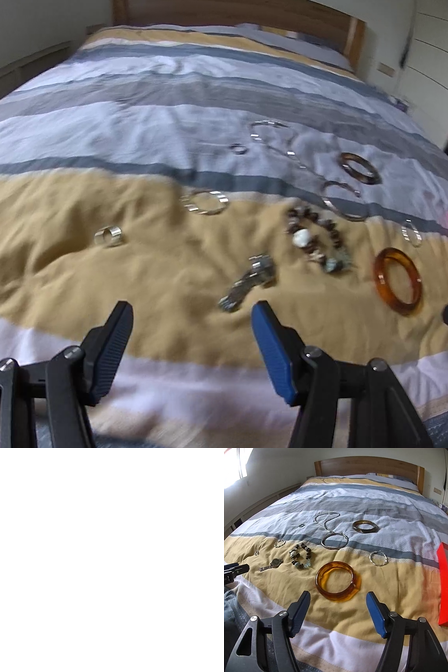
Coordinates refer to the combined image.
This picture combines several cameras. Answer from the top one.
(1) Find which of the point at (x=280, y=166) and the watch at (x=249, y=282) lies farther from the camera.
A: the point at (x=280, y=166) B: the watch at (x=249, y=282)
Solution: A
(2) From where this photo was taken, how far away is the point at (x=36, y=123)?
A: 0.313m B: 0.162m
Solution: A
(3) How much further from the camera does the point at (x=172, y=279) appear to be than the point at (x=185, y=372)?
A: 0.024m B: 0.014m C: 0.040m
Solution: C
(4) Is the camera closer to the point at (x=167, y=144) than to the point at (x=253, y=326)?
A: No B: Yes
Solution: A
